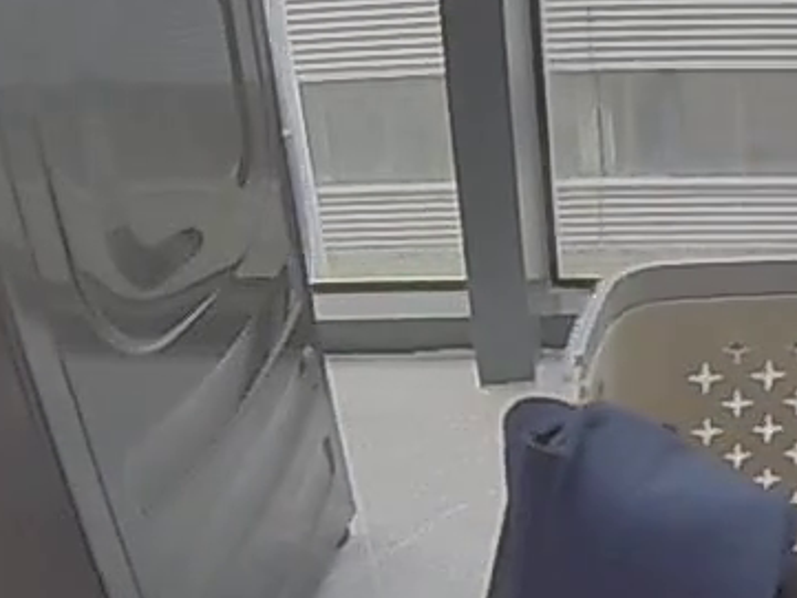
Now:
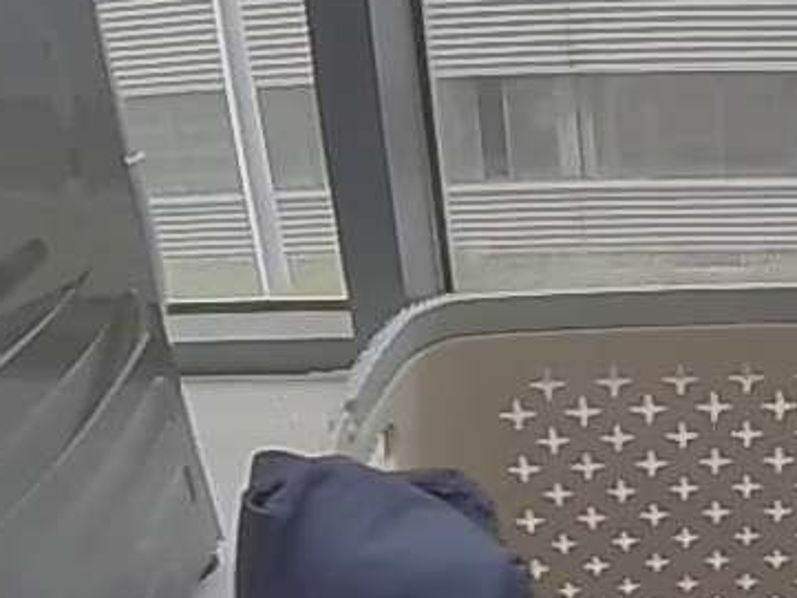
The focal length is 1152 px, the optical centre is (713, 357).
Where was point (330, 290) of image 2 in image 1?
[433, 270]
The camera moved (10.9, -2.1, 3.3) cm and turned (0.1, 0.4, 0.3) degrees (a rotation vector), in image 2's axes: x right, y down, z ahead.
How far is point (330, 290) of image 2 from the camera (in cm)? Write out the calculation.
Same point in image 1: (433, 270)
Lens distortion: too large to triangulate
Estimated depth ~ 134.0 cm
